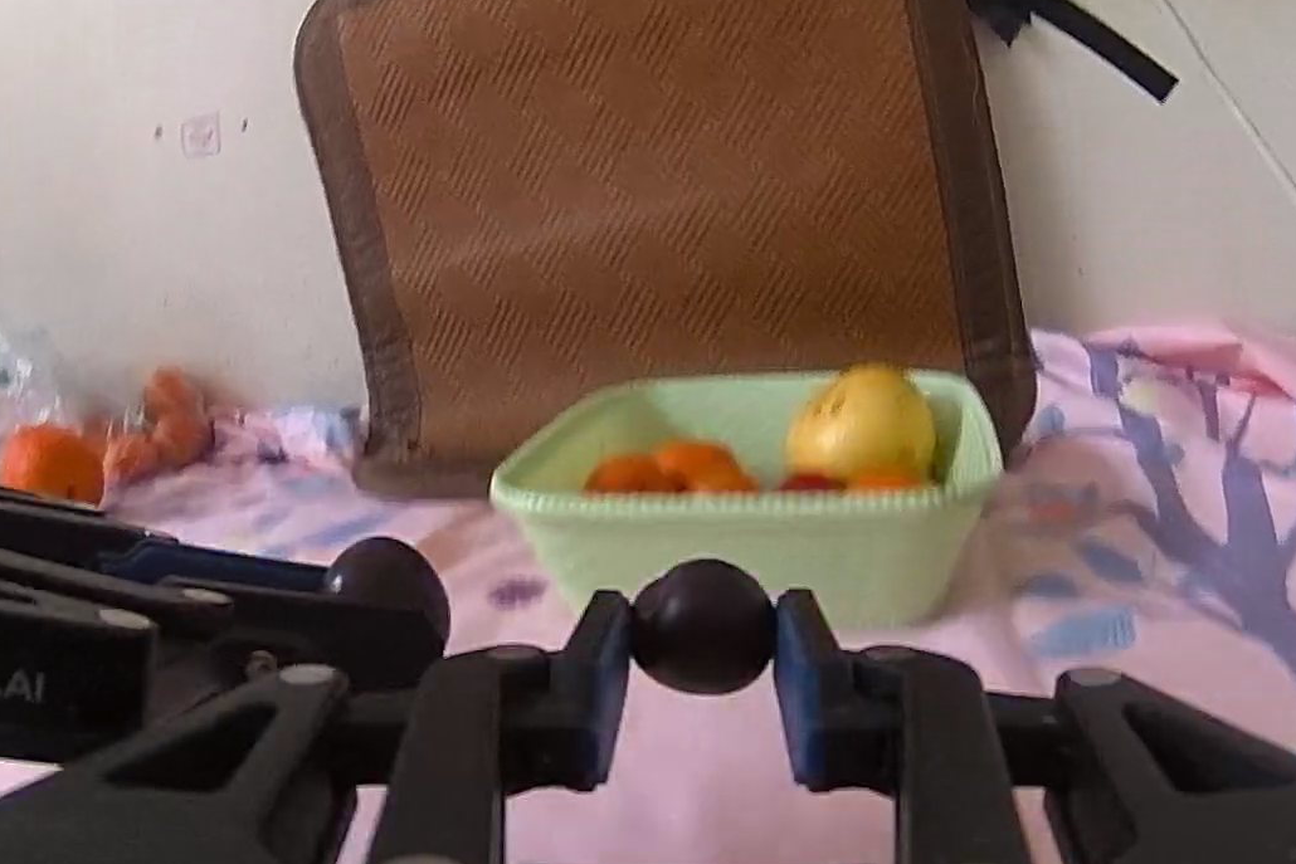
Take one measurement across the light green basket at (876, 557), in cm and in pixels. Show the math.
Real span ≈ 15.6 cm
Opposite edges: (496, 505), (985, 500)
Span in the image = sqrt((985 - 496)^2 + (505 - 500)^2) = 489 px
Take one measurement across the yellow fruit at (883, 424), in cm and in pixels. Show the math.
Real span ≈ 5.9 cm
Opposite edges: (792, 424), (934, 424)
Span in the image = 934 - 792 = 142 px
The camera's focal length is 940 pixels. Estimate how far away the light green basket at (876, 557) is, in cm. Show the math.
Distance from the camera = focal length * real span / span in the image = 940 * 15.6 / 489 = 30.0 cm
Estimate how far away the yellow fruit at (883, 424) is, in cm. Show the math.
Distance from the camera = focal length * real span / span in the image = 940 * 5.9 / 142 = 39.1 cm
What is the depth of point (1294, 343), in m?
0.456
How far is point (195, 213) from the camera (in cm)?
56.8
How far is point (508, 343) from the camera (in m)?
0.537
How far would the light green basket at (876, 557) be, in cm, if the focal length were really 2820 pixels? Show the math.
Distance from the camera = focal length * real span / span in the image = 2820 * 15.6 / 489 = 90.0 cm
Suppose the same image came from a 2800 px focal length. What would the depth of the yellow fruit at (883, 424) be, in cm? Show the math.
Distance from the camera = focal length * real span / span in the image = 2800 * 5.9 / 142 = 116.3 cm
